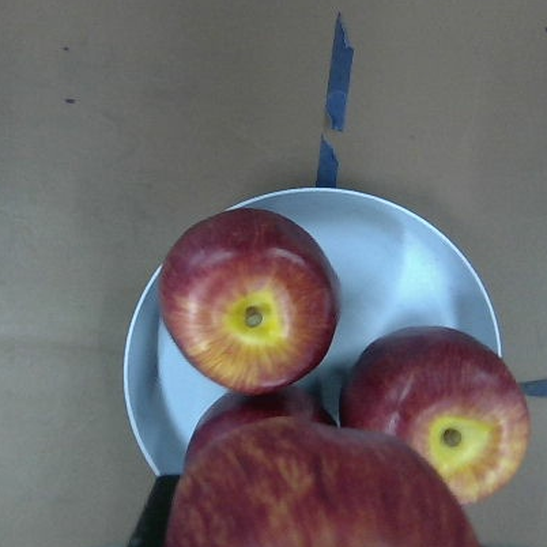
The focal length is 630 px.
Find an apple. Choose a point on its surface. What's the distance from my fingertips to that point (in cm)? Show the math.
Where the fingertips would meet: pixel (281, 506), depth ≈ 16.0 cm
Apple: pixel (430, 387), depth ≈ 25.7 cm
Ahead = object depth - fingertip depth = 25.7 - 16.0 = 9.7 cm
Right of the fingertips ≈ 6.7 cm
Down from the fingertips ≈ -1.4 cm
Total distance = √(ahead² + right² + down²) = √(9.7² + 6.7² + (-1.4)²) = 11.9 cm
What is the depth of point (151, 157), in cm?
30.8
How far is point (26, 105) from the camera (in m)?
0.304
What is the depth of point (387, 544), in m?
0.098
